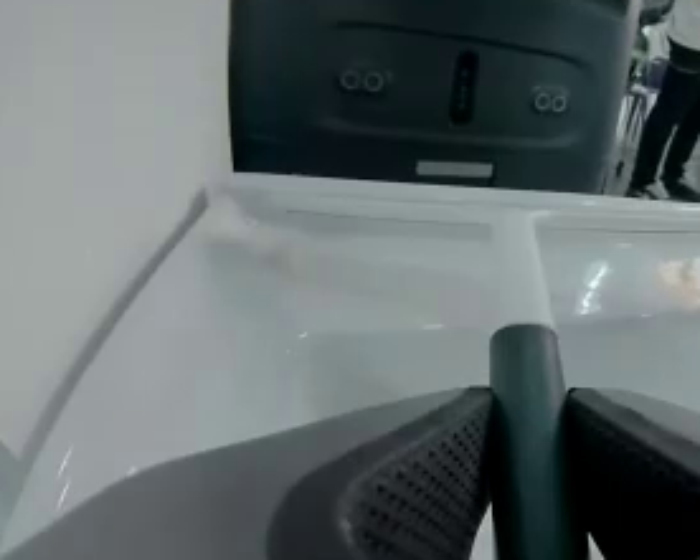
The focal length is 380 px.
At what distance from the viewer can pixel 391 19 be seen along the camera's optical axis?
0.356m

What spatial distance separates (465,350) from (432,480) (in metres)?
0.108

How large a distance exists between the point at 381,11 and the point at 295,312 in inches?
13.07

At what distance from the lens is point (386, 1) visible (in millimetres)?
346

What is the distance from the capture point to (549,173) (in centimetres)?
44.8

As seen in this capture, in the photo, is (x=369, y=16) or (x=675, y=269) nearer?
(x=675, y=269)

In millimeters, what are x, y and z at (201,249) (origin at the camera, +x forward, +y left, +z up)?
(222, 80, 14)

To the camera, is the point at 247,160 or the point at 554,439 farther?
the point at 247,160

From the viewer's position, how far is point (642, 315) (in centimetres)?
18.2

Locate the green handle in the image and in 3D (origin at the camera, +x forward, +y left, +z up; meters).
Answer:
(538, 535), at (0.083, -0.040, -0.067)

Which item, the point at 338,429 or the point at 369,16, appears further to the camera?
the point at 369,16

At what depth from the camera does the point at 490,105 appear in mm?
399

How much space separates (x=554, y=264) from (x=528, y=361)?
5.52 inches

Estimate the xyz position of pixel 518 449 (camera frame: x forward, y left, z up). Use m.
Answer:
(0.096, -0.042, -0.048)

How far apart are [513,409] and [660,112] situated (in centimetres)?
169.7

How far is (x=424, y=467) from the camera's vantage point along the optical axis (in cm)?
8.4

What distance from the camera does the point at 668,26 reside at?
35.22 inches

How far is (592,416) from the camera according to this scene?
0.084 metres
